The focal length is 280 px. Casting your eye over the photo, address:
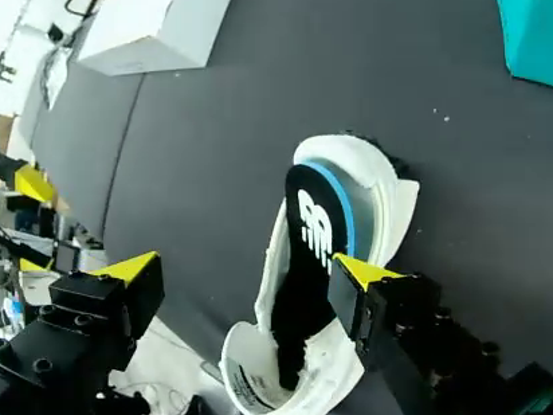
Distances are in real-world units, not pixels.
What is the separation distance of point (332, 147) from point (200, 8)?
0.329 metres

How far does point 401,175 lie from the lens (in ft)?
0.772

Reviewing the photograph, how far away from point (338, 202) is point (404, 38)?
0.203 m

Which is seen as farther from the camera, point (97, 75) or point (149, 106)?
point (97, 75)

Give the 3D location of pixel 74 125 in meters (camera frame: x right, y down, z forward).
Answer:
(-0.606, -0.224, 0.672)

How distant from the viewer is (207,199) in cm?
35.2

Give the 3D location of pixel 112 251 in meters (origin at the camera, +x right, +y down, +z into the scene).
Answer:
(-0.310, 0.097, 0.480)

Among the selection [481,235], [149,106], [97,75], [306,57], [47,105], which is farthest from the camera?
[47,105]

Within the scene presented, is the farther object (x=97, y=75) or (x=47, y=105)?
(x=47, y=105)

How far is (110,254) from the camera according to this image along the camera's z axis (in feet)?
1.584

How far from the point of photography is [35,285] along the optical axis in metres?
1.718

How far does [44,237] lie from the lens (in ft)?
5.669

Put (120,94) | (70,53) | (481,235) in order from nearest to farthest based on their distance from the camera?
(481,235) → (120,94) → (70,53)

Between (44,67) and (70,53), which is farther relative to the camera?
(44,67)

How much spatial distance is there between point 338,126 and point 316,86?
5.4cm

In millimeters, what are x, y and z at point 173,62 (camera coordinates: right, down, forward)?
(-159, -223, 380)

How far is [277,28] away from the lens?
12.27 inches

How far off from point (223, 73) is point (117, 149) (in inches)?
11.51

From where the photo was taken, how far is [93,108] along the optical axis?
601 mm

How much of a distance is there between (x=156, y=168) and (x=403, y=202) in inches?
14.03

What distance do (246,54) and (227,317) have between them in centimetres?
33.8

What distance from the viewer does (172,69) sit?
1.351 ft

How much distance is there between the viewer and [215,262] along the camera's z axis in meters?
0.341
